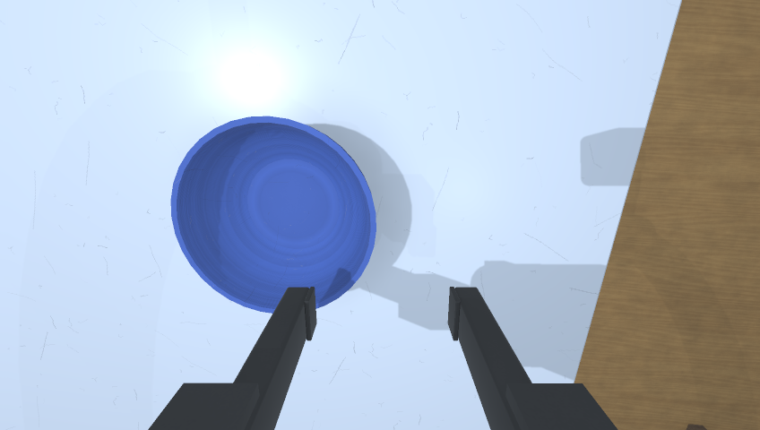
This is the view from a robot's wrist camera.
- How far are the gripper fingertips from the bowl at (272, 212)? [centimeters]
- 9.6 centimeters
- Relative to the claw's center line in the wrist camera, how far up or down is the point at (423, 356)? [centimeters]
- Down: 7.7 centimeters
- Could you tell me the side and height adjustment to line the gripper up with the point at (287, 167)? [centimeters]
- Left: 5.8 centimeters and up: 6.0 centimeters
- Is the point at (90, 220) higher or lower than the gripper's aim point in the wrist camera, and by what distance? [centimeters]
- Up: 2.4 centimeters
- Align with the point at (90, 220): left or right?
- Left
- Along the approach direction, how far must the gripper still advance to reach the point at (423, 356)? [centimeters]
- 6.1 centimeters
